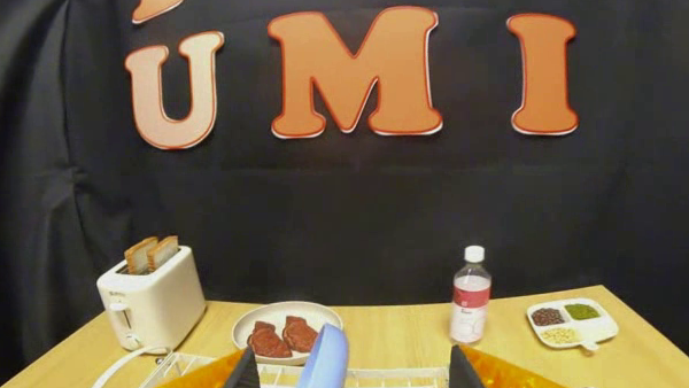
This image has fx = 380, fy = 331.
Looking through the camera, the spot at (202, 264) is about 83.2 centimetres away.
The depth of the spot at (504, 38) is 64.5 centimetres.
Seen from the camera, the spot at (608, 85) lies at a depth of 62.5 centimetres.
